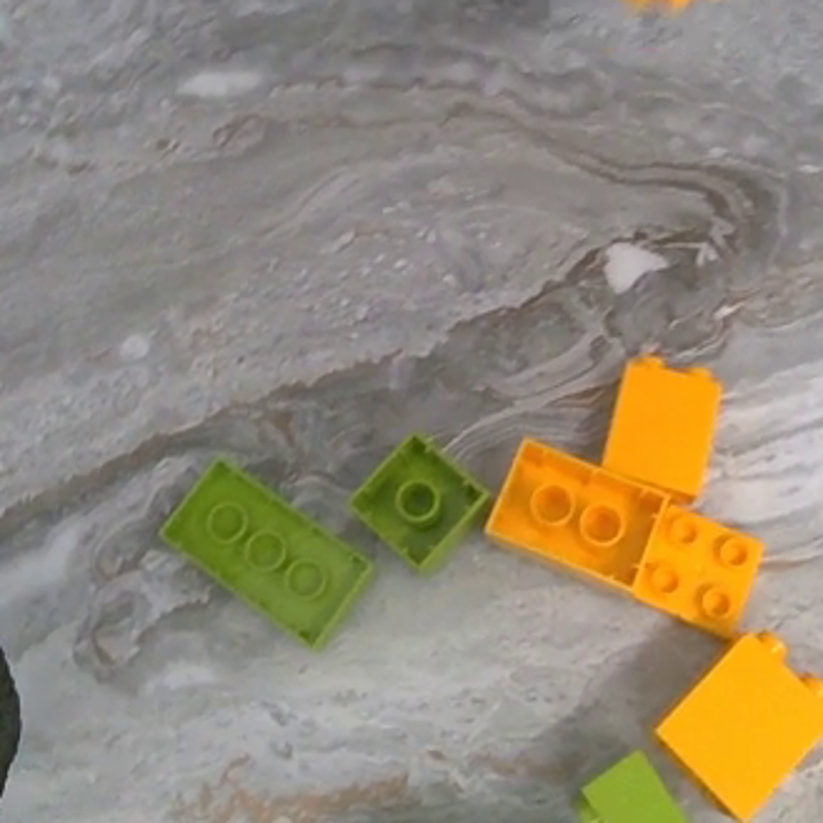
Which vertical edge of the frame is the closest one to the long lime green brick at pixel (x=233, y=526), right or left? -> Left
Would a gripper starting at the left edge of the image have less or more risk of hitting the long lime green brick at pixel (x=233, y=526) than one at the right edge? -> More
